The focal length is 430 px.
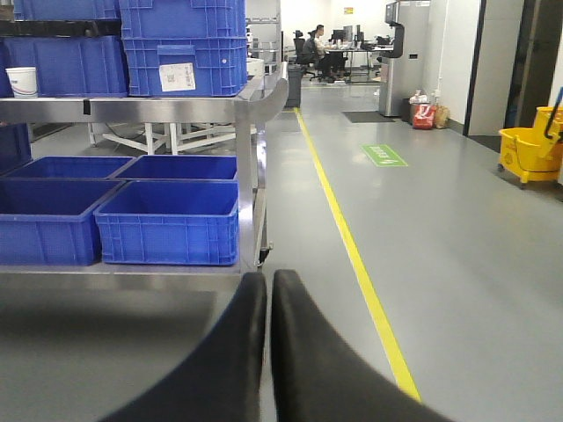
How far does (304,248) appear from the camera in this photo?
2.18 metres

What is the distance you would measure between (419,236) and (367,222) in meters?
0.29

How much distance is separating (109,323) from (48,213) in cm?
46.0

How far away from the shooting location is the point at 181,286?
3.948 feet

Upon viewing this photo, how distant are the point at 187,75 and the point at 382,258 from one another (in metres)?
1.34

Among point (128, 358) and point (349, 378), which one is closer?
point (349, 378)

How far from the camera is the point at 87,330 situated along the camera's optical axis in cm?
157.9

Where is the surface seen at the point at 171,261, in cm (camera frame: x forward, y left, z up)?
(126.0, 29.9, -20.3)

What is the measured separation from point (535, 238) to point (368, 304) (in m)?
1.18

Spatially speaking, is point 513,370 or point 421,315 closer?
point 513,370

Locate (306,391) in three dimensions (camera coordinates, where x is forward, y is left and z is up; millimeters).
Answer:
(64, -5, -30)

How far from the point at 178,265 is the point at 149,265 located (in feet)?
0.28

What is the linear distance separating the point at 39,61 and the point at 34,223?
44.8cm

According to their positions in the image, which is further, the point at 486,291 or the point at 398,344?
the point at 486,291

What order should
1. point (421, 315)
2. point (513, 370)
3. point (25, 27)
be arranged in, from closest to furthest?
point (25, 27) → point (513, 370) → point (421, 315)

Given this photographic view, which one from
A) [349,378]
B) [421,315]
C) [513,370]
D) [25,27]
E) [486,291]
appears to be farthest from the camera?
[486,291]

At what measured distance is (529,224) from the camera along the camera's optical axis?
248.3cm

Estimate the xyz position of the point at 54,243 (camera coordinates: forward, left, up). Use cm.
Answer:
(124.1, 62.7, -14.9)

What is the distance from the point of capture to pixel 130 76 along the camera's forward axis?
3.947 feet

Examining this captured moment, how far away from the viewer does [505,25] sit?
4.08 metres

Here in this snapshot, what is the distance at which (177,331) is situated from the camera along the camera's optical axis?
1571 mm

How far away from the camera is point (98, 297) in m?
1.77

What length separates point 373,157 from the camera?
377.7 centimetres
